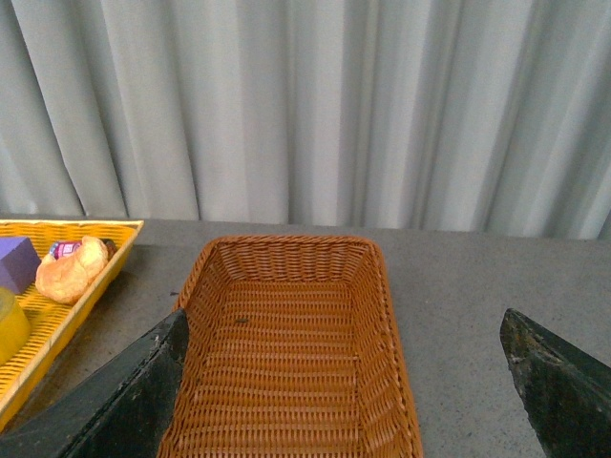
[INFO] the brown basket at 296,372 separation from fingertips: 13 inches
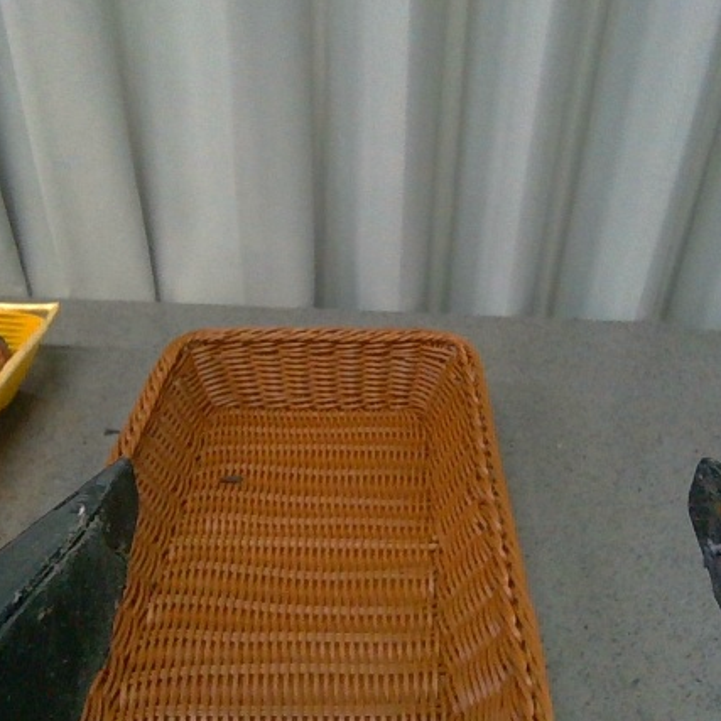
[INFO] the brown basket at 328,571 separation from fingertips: 13 inches
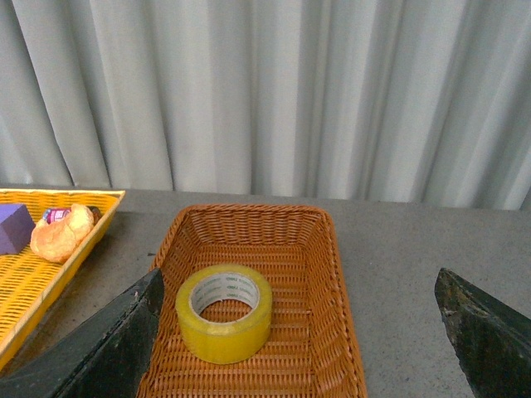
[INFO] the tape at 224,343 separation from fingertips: 11 inches
